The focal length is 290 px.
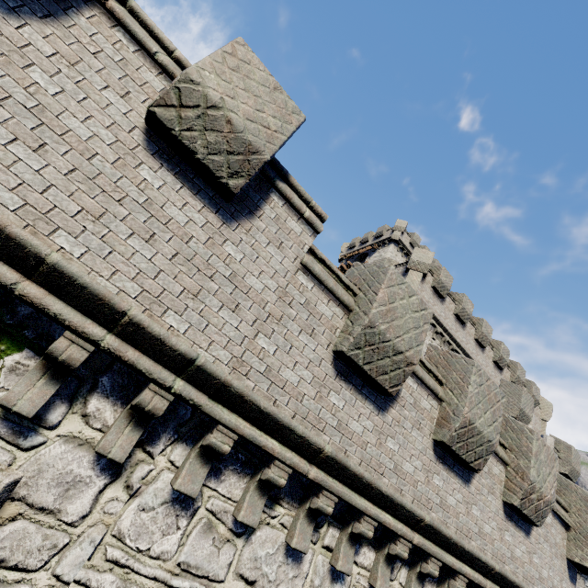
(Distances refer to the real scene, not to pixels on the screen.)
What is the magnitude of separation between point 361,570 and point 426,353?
4.43 metres

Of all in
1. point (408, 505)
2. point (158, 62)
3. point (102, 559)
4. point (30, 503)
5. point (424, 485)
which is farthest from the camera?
point (424, 485)

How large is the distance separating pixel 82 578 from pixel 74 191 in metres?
4.04

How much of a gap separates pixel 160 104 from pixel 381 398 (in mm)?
5382

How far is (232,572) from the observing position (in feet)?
12.6

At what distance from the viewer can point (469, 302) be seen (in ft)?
70.4

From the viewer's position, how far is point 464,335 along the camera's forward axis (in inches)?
842

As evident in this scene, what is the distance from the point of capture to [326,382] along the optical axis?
14.9ft

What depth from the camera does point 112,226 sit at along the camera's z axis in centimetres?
325

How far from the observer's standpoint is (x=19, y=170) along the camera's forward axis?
288 cm

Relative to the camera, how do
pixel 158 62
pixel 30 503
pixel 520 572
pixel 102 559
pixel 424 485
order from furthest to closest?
pixel 520 572, pixel 424 485, pixel 158 62, pixel 102 559, pixel 30 503

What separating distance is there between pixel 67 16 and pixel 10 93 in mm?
1245

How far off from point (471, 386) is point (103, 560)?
20.7ft

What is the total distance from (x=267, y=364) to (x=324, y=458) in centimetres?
170

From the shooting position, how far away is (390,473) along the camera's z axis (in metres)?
4.98

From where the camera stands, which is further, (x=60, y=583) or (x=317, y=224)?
(x=317, y=224)

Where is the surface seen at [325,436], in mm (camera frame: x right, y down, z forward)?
(473, 2130, 4383)

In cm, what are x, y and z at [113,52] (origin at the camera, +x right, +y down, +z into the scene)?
(-218, -292, 356)

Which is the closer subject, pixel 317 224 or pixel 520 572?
pixel 317 224

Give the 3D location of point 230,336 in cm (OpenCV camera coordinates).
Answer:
(-82, 55, 379)

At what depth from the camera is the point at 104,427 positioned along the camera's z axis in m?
3.33

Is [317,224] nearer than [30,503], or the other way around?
[30,503]

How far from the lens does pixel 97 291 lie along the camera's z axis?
303 cm
